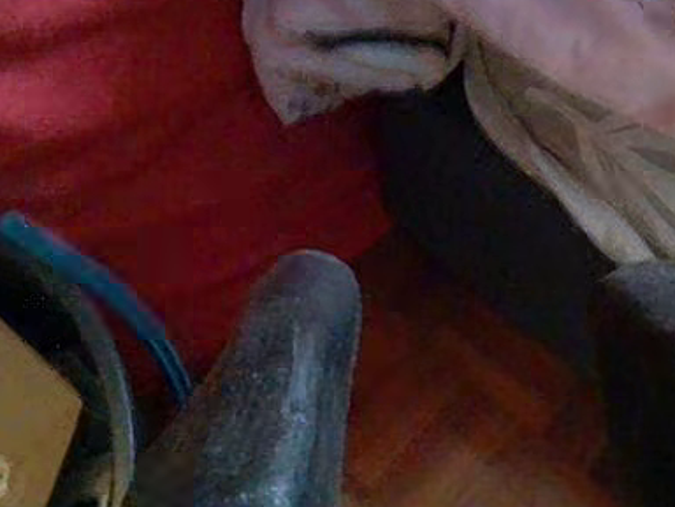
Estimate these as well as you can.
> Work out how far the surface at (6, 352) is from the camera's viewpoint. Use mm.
391
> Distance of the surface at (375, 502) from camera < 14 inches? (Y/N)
N
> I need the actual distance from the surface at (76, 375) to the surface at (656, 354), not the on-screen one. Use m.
0.349
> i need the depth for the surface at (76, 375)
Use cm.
37.7
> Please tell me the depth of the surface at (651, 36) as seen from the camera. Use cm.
24.7
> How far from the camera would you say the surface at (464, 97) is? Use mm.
420
